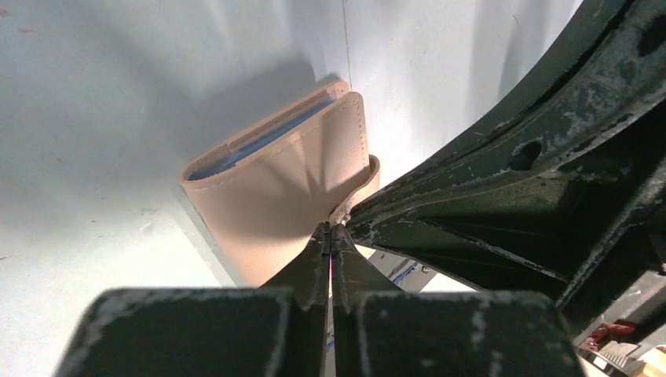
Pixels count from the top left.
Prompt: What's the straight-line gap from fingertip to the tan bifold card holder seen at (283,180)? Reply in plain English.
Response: approx 37 mm

